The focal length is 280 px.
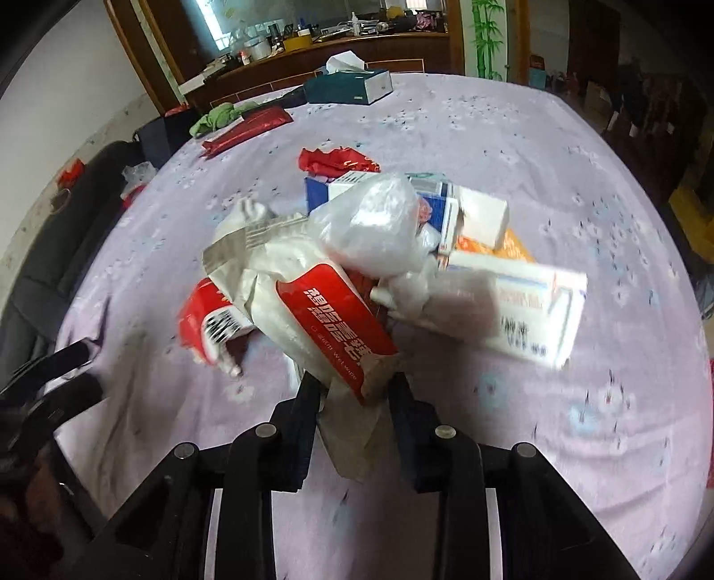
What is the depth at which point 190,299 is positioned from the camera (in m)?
0.184

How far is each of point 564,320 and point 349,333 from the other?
0.345ft

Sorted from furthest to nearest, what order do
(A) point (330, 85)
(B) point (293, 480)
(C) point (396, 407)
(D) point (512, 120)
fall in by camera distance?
(A) point (330, 85) → (D) point (512, 120) → (C) point (396, 407) → (B) point (293, 480)

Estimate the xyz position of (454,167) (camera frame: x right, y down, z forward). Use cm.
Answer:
(10.8, -14.6, 24.5)

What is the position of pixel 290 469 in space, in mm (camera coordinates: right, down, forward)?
(-17, 44, 64)

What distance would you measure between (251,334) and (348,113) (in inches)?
14.95

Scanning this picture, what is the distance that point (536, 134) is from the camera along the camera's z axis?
26.7cm

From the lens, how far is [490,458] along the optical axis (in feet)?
0.211

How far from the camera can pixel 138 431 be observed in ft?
0.552

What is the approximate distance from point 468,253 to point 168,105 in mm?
1723

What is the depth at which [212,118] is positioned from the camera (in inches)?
17.67

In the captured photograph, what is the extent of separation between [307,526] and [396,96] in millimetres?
582

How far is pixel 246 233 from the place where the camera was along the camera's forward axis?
111mm

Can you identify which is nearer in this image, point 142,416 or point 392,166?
point 142,416

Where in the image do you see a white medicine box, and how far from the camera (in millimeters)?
[527, 308], 117 millimeters

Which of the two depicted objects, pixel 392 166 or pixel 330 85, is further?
pixel 330 85

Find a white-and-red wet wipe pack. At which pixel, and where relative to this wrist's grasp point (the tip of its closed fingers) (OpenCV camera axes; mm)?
[326, 308], offset (-11, -36, -24)

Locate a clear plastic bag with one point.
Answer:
[375,223]

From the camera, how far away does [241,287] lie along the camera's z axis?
104mm

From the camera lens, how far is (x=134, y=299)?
9.87 inches
